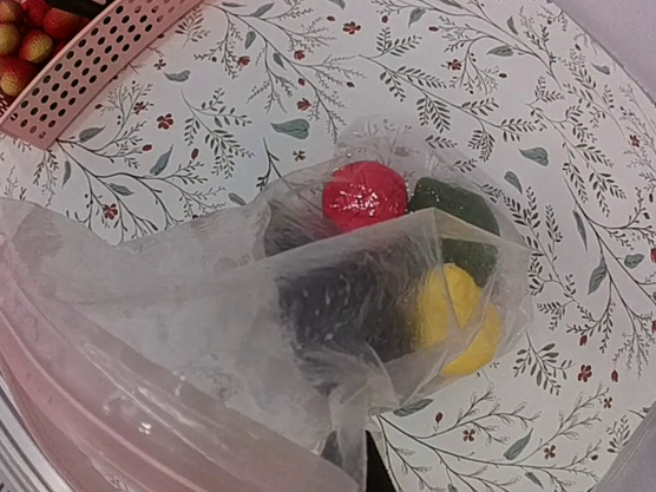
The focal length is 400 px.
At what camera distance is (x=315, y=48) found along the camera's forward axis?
351 millimetres

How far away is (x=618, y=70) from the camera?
355 millimetres

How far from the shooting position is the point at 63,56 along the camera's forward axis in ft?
0.88

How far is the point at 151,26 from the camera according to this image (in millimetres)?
331

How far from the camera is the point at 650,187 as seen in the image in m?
0.33

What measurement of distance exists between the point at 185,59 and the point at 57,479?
1.421 ft

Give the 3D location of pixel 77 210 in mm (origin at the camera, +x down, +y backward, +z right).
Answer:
(-32, -328, -237)

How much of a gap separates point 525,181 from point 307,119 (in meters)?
0.20

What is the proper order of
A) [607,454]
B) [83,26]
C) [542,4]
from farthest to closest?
[542,4]
[83,26]
[607,454]

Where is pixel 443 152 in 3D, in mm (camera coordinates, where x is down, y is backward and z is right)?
(-81, -335, 100)

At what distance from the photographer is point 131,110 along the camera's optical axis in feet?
1.12

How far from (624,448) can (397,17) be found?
0.50 meters

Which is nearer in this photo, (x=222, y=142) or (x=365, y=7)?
(x=222, y=142)

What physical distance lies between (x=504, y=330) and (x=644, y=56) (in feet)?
1.23

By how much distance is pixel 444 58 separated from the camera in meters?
0.35

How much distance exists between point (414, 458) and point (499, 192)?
0.783 feet

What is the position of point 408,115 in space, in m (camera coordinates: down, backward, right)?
(-0.117, -0.340, 0.072)

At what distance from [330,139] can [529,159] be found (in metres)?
0.18

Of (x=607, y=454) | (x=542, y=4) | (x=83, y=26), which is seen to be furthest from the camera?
(x=542, y=4)

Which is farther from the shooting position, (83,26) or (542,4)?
(542,4)

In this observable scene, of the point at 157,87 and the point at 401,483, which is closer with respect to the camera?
the point at 401,483

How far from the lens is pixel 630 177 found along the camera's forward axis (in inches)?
13.12

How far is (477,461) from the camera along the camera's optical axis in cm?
29.3
